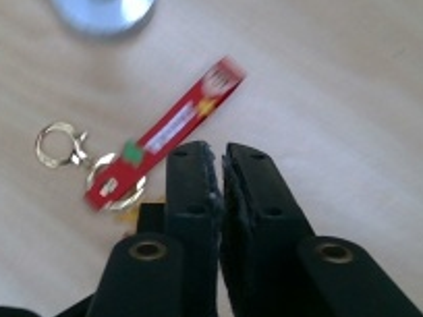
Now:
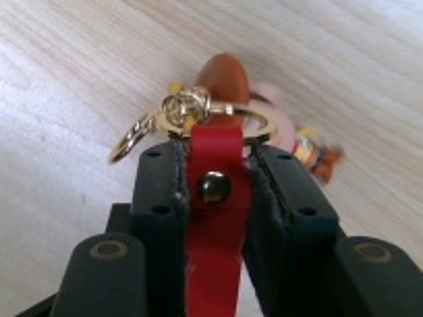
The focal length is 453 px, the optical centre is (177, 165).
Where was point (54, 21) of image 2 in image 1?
[1, 228]
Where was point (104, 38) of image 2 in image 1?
[36, 242]
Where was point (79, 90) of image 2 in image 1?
[11, 279]
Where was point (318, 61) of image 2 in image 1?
hidden
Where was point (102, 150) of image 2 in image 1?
out of view
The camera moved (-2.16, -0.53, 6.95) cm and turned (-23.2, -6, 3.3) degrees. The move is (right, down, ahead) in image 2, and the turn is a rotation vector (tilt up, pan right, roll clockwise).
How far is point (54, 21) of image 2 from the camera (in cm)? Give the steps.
In image 1: (1, 228)
Lens distortion: small
With the camera's turn undone = (1, 228) rotated by (23.2, 6, -3.3) degrees = (49, 51)
Parallax in y = 51 - 21 = 30 px
Pixels from centre = 51 - 165 = -114 px
Depth = (focal length * move down - pixels from centre * move ahead) / parallax = (453 * (-0.53) - (-114) * 6.95) / 30 = (-240.09 - (-792.3)) / 30 = 552.21 / 30 = 18.4 cm
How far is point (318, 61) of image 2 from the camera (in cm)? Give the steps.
In image 1: hidden, so can't triangulate
Depth by eye ≈ 18.2 cm
